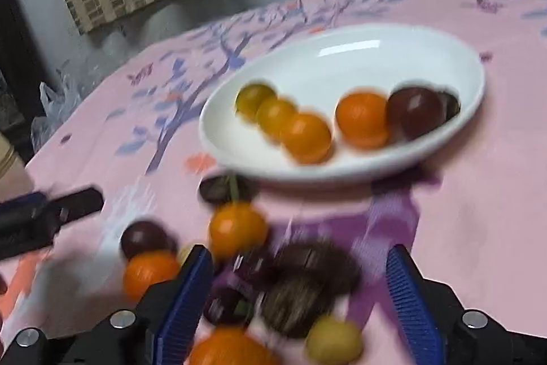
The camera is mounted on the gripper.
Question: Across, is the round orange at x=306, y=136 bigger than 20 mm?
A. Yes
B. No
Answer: A.

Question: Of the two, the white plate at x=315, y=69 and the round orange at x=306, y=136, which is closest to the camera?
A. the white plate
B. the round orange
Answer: B.

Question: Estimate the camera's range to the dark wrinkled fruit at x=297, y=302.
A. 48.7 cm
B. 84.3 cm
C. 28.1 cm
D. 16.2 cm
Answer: D.

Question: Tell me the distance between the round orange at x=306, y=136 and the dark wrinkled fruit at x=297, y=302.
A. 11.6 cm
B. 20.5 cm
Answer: A.

